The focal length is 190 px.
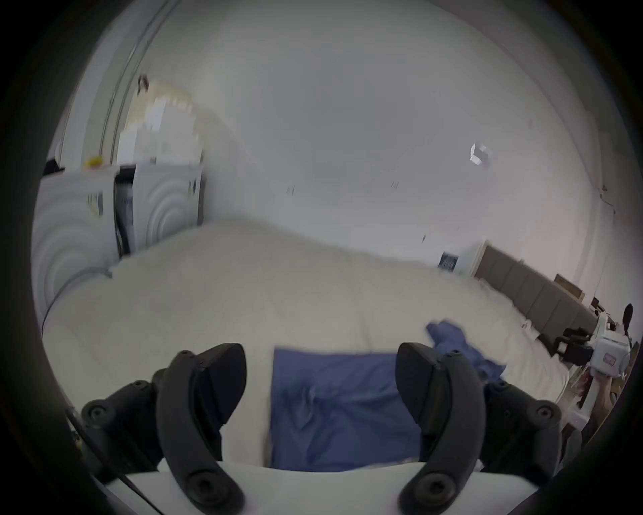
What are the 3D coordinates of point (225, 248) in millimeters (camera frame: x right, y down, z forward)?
(-407, -42, 742)

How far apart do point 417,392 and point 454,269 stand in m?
1.665

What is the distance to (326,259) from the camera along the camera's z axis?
0.914 meters

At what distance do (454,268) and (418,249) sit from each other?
1.408 feet

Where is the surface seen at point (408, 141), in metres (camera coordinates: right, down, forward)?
(0.571, -0.768, 1.016)

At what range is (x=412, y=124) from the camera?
38.17 inches

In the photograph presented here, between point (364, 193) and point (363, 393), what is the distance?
1101mm

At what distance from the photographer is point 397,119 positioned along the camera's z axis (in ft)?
3.158

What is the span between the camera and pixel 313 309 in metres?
0.527

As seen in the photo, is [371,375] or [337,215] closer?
[371,375]

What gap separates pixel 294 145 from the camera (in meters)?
1.044

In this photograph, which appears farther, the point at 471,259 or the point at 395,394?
the point at 471,259

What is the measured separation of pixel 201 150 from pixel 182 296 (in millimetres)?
1080

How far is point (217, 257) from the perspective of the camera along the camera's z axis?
649 mm

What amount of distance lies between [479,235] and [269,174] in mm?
1699

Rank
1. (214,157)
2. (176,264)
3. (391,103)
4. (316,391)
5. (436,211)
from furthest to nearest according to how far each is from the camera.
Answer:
(436,211) → (214,157) → (391,103) → (176,264) → (316,391)

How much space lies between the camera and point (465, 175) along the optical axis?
1073 millimetres

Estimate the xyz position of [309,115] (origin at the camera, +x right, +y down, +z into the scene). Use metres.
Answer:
(-0.076, -0.885, 0.970)

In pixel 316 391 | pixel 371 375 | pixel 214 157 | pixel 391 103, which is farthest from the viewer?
pixel 214 157

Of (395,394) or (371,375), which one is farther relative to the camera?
(371,375)

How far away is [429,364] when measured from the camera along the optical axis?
6.4 centimetres

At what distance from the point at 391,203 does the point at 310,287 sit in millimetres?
874

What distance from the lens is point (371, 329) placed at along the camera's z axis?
19.79 inches
